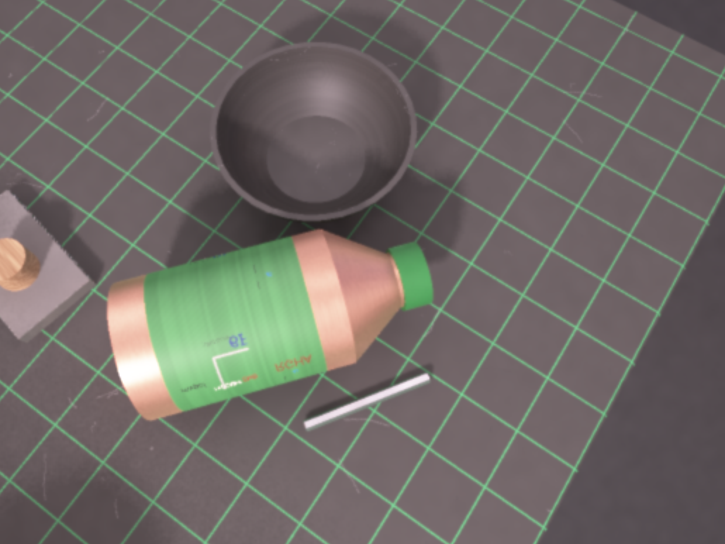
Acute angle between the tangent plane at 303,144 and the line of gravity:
90 degrees
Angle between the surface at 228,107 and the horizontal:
69 degrees
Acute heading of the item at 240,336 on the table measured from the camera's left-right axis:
17 degrees
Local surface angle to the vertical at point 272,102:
41 degrees
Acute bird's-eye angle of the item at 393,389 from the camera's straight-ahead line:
63 degrees
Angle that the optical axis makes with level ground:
70 degrees
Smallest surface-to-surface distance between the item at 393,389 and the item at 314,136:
85 mm
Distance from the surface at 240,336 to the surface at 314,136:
144 mm
